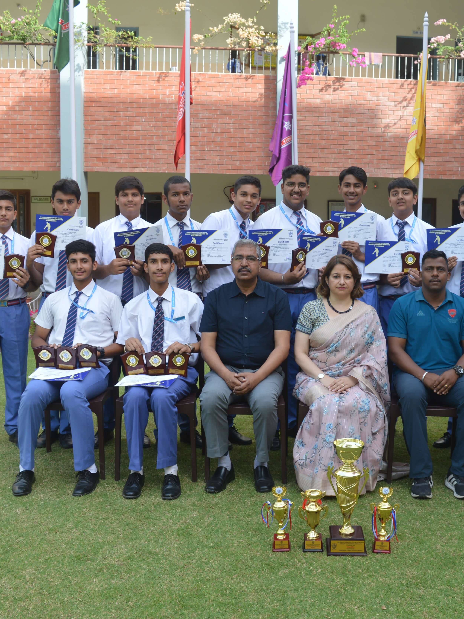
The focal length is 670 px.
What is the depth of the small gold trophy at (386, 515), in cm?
350.0
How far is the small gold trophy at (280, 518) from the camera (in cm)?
348.2
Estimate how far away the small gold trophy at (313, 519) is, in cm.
343.8
